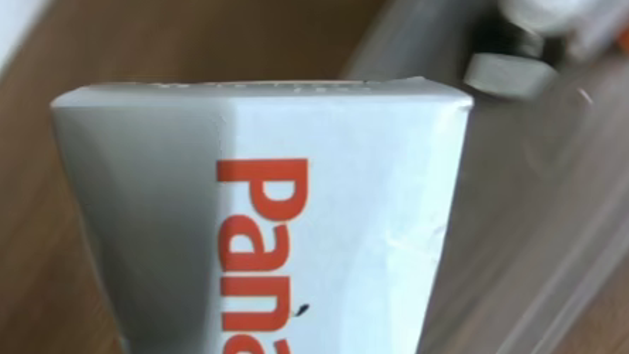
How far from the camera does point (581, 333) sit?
27.4cm

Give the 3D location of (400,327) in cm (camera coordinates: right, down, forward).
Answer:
(1.1, 2.0, 6.2)

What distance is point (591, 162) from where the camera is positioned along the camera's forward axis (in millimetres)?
286

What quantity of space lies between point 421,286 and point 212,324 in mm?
28

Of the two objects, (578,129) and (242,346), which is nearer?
(242,346)

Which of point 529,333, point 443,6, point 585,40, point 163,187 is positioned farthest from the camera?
point 443,6

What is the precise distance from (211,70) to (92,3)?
0.128 metres

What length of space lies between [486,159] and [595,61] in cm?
8.6

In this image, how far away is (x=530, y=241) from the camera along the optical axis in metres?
0.285

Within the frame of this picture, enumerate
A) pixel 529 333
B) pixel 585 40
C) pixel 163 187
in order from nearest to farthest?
pixel 163 187
pixel 585 40
pixel 529 333

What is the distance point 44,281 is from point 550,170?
36.9 centimetres

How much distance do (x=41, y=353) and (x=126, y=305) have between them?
35.3cm

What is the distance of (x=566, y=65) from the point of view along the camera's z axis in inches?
11.61

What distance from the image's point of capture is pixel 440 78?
30.7cm

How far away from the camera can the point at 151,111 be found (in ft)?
0.173

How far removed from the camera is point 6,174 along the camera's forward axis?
36.2 cm

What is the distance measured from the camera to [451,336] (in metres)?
0.285

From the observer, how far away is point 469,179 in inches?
11.64

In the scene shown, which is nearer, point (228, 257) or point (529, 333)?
point (228, 257)

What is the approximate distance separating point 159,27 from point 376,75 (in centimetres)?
17.5

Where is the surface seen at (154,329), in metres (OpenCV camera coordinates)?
(-0.021, 0.020, 0.059)

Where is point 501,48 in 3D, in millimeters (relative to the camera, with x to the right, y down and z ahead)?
(116, -80, 300)

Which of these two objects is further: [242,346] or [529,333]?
[529,333]
